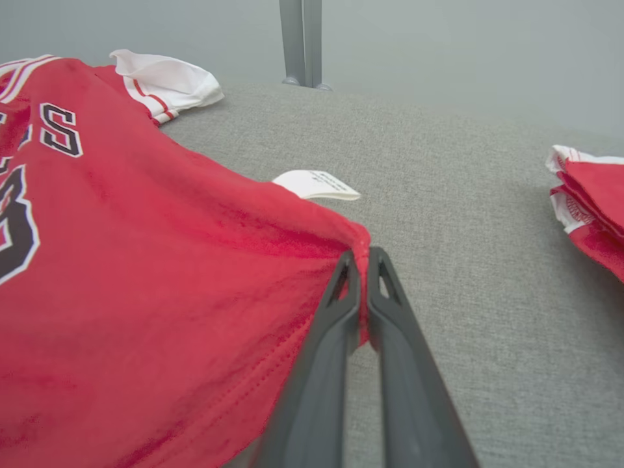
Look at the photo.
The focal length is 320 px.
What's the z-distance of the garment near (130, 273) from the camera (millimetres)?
About 166 millimetres.
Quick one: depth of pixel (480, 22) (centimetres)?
About 48.2 centimetres.
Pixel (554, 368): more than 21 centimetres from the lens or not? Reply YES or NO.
NO.
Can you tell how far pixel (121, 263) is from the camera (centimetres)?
About 16.9 centimetres.
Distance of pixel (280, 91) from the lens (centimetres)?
About 32.9 centimetres.
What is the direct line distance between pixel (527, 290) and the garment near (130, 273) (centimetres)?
About 20.8 centimetres.
